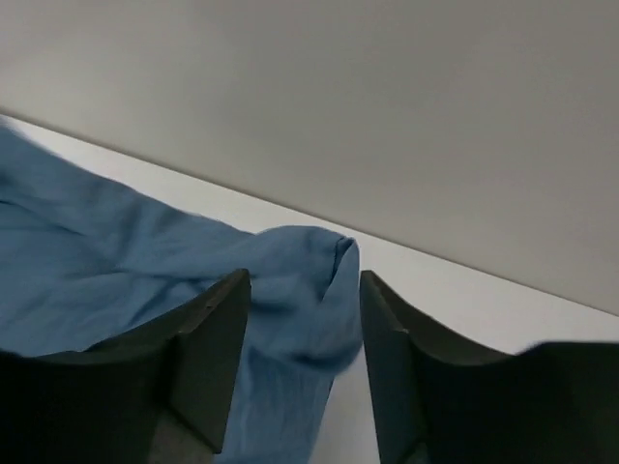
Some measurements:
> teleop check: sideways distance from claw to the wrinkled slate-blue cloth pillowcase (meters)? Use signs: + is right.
-0.238
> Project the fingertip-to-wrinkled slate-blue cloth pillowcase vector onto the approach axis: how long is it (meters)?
0.162
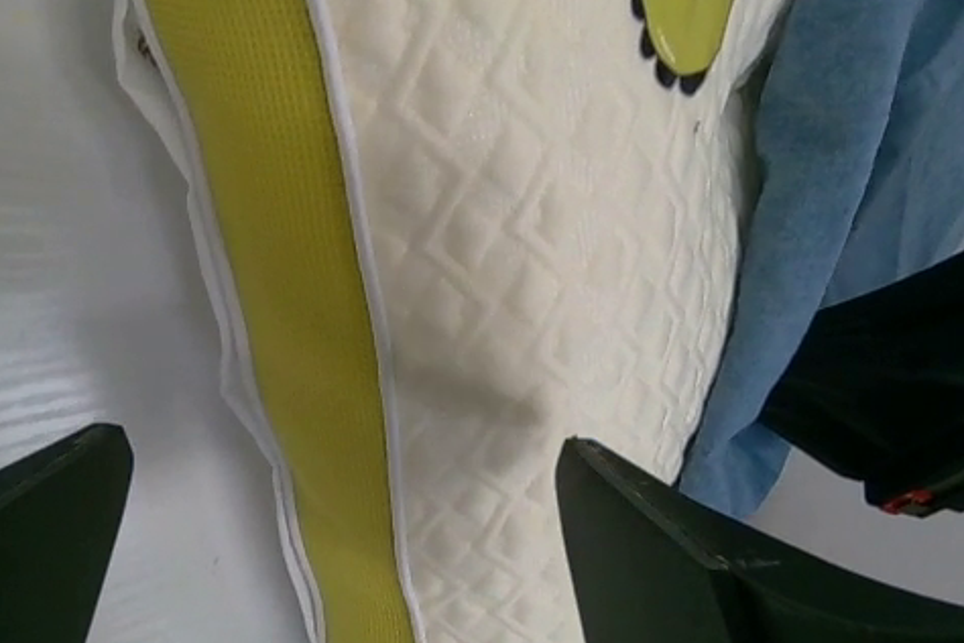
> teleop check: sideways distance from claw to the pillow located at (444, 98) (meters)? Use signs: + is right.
0.017
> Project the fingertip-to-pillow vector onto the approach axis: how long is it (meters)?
0.025
